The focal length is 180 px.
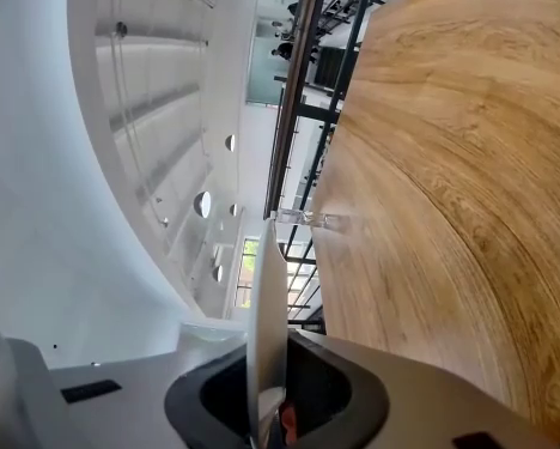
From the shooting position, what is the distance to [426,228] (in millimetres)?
235

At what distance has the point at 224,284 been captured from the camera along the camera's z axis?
477.3cm

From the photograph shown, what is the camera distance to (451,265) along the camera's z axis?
18.1cm

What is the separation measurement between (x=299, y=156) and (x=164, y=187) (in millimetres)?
3420

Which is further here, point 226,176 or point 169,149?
point 226,176

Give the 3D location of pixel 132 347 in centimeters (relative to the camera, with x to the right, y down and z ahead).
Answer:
(-225.1, 178.7, 189.5)

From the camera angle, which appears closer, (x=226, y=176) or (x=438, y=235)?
(x=438, y=235)

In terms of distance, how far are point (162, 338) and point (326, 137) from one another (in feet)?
11.09

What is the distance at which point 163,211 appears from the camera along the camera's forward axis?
308.7cm

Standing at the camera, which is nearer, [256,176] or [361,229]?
[361,229]

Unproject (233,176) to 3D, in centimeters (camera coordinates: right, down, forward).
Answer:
(-140.6, -148.0, 542.6)

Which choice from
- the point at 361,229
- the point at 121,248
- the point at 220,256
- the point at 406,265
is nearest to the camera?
the point at 406,265

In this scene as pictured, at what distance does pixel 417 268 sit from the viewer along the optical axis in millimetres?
240

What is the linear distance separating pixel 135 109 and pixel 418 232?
3574 millimetres

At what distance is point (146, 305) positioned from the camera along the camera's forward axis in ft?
7.91

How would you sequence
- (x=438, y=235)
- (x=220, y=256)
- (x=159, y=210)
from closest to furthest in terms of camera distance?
(x=438, y=235) → (x=159, y=210) → (x=220, y=256)

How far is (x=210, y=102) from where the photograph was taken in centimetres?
404.9

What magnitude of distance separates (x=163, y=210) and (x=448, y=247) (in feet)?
12.45

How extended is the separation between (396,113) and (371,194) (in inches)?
7.57

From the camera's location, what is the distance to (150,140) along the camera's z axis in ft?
8.70

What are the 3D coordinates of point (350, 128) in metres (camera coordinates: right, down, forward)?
(0.230, -0.323, 0.551)

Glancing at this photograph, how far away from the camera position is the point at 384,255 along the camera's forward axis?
32.6 cm

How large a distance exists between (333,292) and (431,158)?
440 mm
